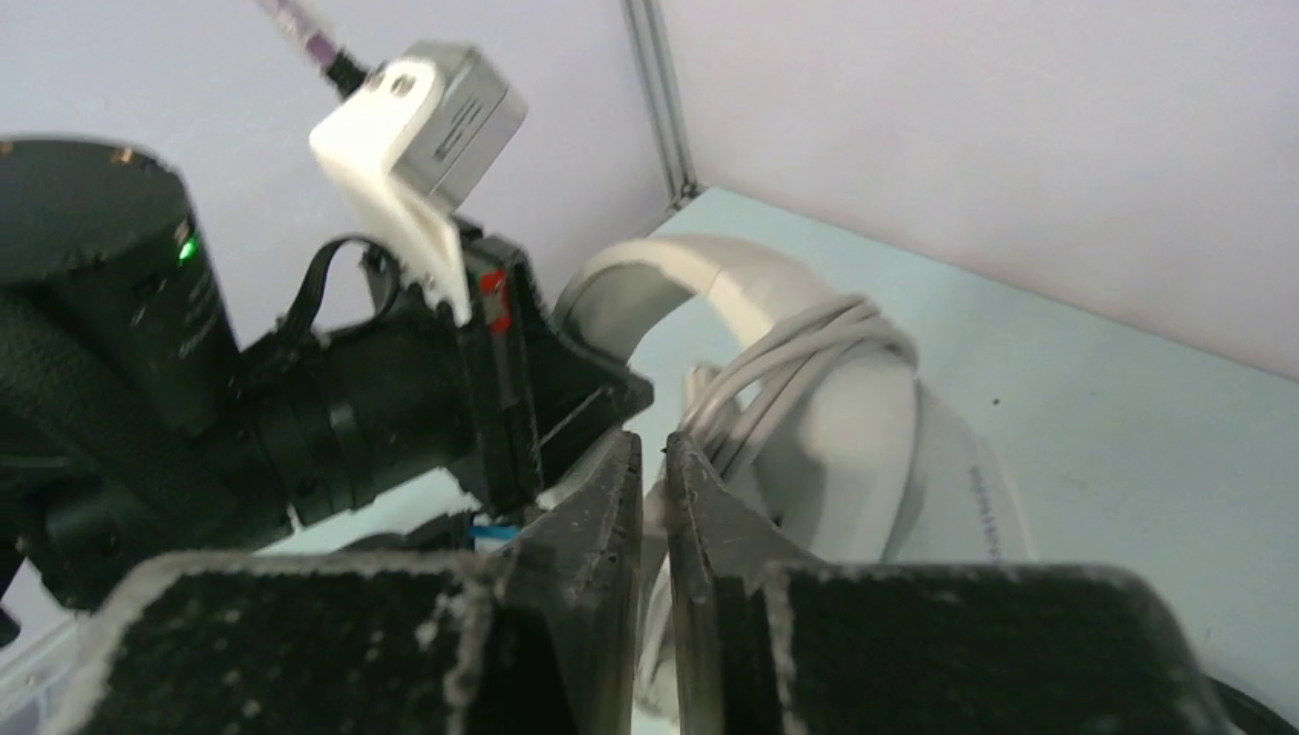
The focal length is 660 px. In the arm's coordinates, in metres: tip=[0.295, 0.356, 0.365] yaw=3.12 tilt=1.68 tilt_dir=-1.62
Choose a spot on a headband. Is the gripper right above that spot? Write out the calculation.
Headband: at (858, 444)
Where the gripper would land: below the picture
Offset right in the picture ≈ 0.045 m
Offset up in the picture ≈ -0.003 m
Picture right, in the arm's axes = (cos(yaw), sin(yaw)) = (cos(3.12), sin(3.12)) = (-1.000, 0.022)
Picture up, in the arm's axes = (-sin(yaw), cos(yaw)) = (-0.022, -1.000)
Move = offset right * picture right + offset up * picture up = 0.045 * (-1.000, 0.022) + (-0.003) * (-0.022, -1.000) = (-0.045, 0.004) m
New position = tip + move = (0.295, 0.356) + (-0.045, 0.004) = (0.250, 0.360) m
Distance to move = sqrt((-0.045)^2 + 0.004^2) = 0.045 m
Lined up (within 0.02 m)? 0.045 >= 0.02, so no
